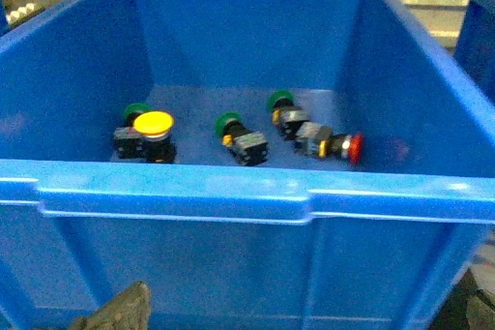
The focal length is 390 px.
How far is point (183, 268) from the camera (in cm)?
21.8
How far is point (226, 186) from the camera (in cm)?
16.2
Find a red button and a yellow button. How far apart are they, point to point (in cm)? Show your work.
Red button: at (353, 148), depth ≈ 44.5 cm
Yellow button: at (154, 122), depth ≈ 41.9 cm
Offset across the image ≈ 22.3 cm
Depth offset = 44.5 - 41.9 = 2.6 cm
Distance = sqrt(offset across the image^2 + depth offset^2) = sqrt(22.3^2 + 2.6^2) = 22.5 cm
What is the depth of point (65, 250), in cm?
20.6
